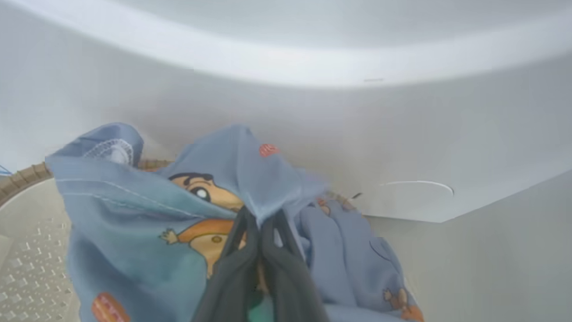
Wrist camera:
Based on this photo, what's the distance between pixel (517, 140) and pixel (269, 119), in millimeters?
roughly 177 millimeters

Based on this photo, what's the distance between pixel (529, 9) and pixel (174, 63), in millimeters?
roughly 175 millimeters

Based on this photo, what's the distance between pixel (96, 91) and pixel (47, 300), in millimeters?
roughly 196 millimeters

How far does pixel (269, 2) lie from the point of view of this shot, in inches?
roughly 5.4 inches

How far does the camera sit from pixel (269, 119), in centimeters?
roughly 19.0 centimeters

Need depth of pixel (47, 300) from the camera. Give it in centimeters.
roughly 22.8 centimeters

